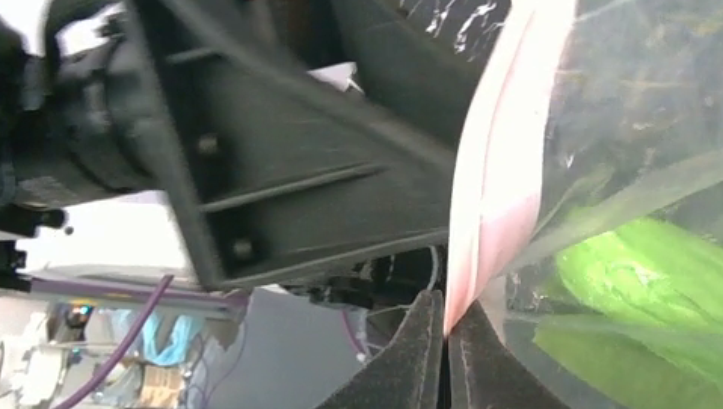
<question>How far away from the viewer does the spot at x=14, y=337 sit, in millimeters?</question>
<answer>1325 mm.</answer>
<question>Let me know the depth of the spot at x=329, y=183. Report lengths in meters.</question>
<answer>0.180 m.</answer>
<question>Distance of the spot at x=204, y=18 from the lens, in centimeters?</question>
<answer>16.7 cm.</answer>
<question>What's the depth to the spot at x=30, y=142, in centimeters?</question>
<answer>23.9 cm.</answer>
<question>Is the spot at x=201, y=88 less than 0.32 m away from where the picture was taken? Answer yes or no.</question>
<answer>Yes.</answer>
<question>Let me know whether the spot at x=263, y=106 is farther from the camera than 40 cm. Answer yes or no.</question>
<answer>No.</answer>
